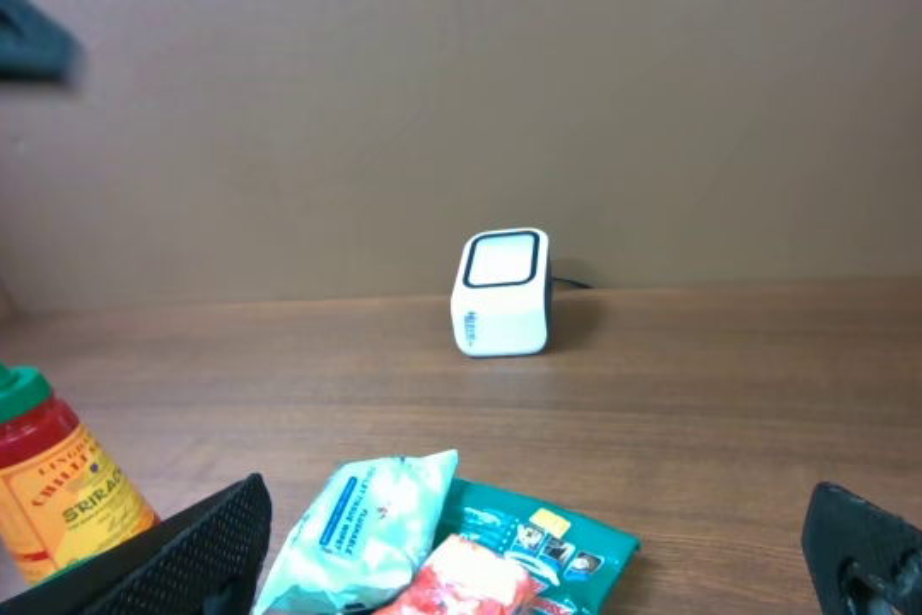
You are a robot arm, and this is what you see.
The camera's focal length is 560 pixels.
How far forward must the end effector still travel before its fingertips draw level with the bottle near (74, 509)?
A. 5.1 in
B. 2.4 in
A
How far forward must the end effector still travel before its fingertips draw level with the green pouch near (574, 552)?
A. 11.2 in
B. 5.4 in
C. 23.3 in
B
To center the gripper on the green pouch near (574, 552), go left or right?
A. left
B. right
B
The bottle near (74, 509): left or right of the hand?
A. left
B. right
A
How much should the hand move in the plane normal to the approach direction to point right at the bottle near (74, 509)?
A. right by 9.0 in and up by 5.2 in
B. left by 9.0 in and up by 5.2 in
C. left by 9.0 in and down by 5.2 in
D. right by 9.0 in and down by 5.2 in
C
